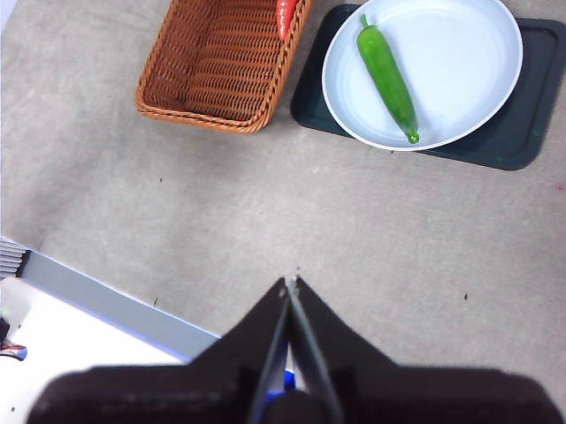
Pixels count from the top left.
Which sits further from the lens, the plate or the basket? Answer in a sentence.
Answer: Between the basket and the plate, the object deeper in the scene is the basket.
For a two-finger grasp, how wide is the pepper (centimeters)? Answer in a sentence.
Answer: The pepper has a width of 2.9 cm.
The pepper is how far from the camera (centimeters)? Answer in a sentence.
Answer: The distance from the camera to the pepper is 41.7 cm.
